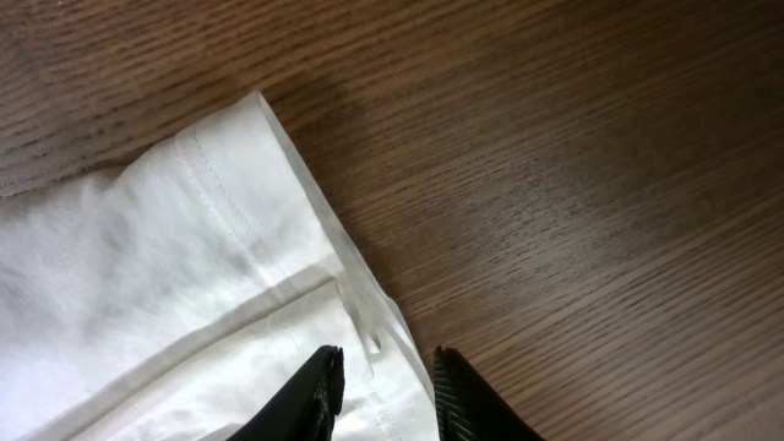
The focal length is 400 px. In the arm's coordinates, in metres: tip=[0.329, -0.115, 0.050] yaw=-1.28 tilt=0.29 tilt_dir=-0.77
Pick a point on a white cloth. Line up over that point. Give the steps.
White cloth: at (186, 276)
Spot straight below the gripper: (348, 268)
Error right in the image ≈ -0.055 m
Error up in the image ≈ 0.003 m
Image right, in the arm's axes = (cos(yaw), sin(yaw)) = (cos(-1.28), sin(-1.28)) = (0.287, -0.958)
Image up, in the arm's axes = (-sin(yaw), cos(yaw)) = (0.958, 0.287)
Move = error right * image right + error up * image up = -0.055 * (0.287, -0.958) + 0.003 * (0.958, 0.287) = (-0.013, 0.054) m
Goal = tip + move = (0.329, -0.115) + (-0.013, 0.054) = (0.316, -0.061) m
Distance to move = sqrt((-0.013)^2 + 0.054^2) = 0.056 m
Lined up before the move (within 0.02 m)? 0.056 >= 0.02, so no
